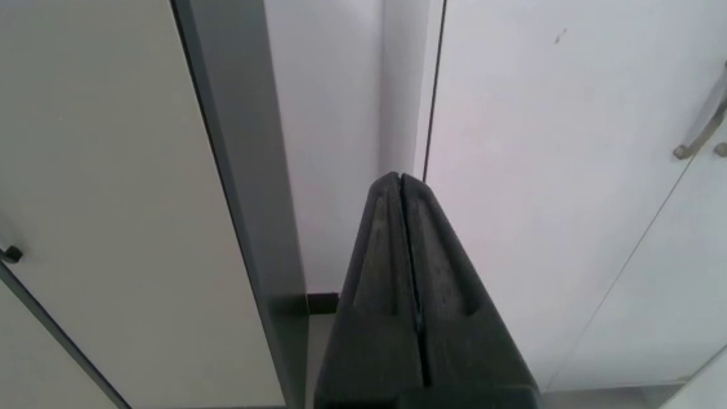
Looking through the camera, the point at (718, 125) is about 0.299 meters away.
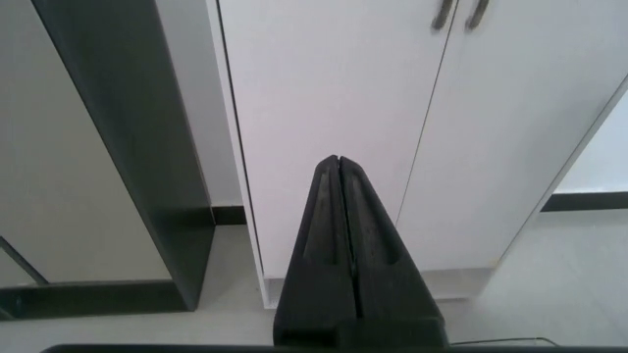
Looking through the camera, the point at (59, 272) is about 0.529 meters away.
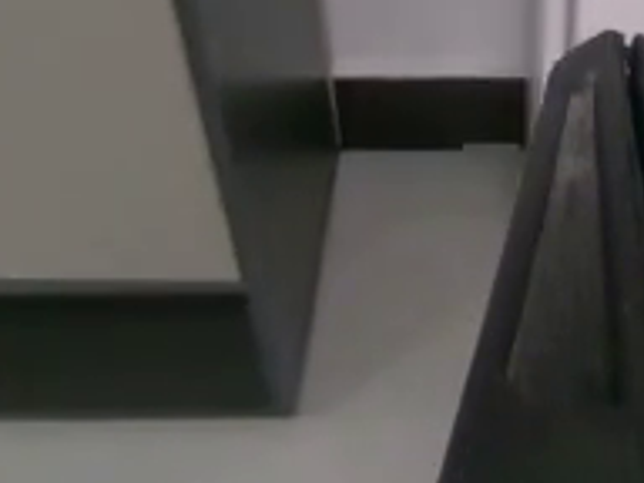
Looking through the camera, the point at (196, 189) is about 0.529 meters away.
